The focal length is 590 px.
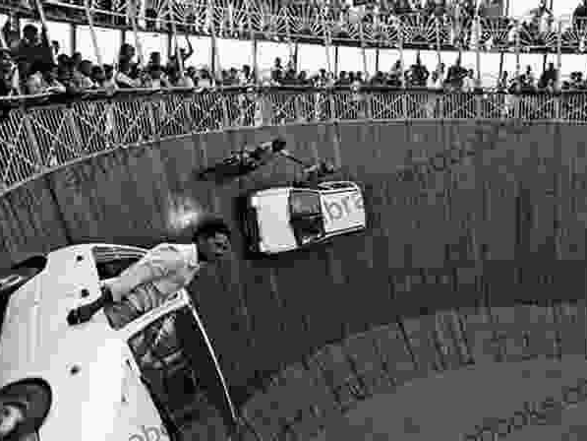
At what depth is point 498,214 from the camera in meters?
15.1

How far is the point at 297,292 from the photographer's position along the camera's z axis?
38.8 feet

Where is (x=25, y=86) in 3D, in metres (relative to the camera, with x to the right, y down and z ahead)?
(-3.51, -1.76, 7.66)

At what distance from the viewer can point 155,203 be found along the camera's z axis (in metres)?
9.41

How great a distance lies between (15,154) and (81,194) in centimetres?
135

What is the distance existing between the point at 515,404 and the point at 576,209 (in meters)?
5.65

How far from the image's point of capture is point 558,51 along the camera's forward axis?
16338mm

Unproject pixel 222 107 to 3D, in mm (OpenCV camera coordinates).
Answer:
(-1369, -2178, 11329)

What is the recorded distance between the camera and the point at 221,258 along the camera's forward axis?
1043 cm

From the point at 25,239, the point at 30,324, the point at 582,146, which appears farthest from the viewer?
the point at 582,146

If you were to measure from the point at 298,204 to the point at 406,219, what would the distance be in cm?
420

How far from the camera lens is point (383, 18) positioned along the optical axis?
57.0 feet

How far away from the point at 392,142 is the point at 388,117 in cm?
68

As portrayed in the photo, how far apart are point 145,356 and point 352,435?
711 centimetres

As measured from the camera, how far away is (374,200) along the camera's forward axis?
13.8 metres

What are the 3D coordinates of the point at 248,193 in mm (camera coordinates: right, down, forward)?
(-860, -514, 11141)

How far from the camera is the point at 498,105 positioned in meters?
15.7

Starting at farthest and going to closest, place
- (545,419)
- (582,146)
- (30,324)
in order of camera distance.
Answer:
(582,146), (545,419), (30,324)

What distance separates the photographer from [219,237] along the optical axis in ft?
22.2

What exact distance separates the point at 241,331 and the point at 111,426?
616 cm

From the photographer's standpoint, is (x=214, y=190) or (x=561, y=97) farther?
(x=561, y=97)

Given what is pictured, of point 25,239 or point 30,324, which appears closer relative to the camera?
point 30,324

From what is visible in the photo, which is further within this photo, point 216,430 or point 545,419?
point 545,419
